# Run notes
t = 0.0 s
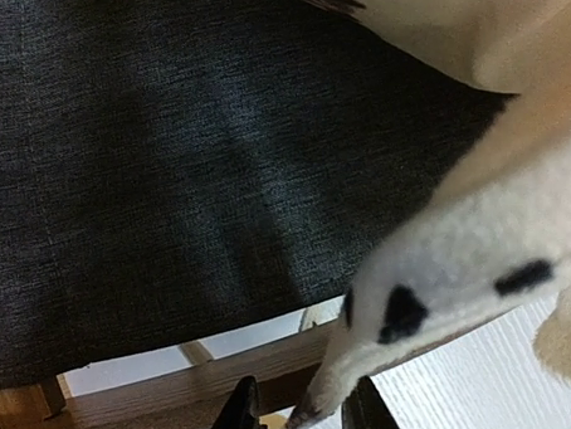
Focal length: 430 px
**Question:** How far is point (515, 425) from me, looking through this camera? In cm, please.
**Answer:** roughly 20.0 centimetres

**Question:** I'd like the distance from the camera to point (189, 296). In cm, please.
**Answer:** roughly 13.9 centimetres

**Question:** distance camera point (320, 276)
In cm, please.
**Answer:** roughly 14.4 centimetres

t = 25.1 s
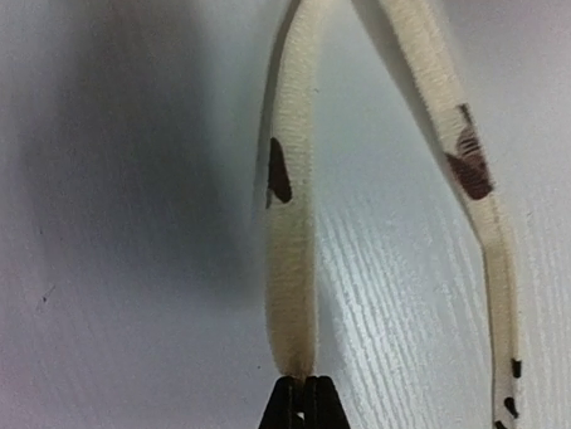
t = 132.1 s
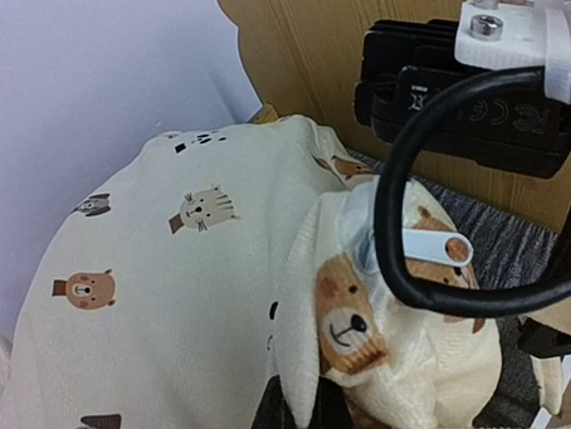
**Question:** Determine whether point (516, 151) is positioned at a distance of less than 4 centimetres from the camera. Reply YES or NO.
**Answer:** NO

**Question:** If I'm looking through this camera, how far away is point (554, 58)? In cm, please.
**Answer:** roughly 7.0 centimetres

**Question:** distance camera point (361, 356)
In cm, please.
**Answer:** roughly 7.6 centimetres

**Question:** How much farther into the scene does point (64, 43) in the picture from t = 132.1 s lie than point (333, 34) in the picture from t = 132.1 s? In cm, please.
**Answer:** roughly 10.1 centimetres

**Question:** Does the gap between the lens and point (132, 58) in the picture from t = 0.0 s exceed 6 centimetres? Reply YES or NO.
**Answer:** YES

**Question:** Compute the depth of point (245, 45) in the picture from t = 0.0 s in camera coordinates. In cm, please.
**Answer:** roughly 15.2 centimetres

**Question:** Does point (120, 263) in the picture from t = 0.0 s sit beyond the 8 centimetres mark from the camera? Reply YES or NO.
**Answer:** YES

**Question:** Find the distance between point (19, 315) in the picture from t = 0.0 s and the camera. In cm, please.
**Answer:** roughly 12.7 centimetres

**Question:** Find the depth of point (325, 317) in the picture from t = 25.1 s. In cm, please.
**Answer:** roughly 11.8 centimetres

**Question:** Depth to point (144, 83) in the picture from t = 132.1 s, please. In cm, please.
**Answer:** roughly 46.6 centimetres

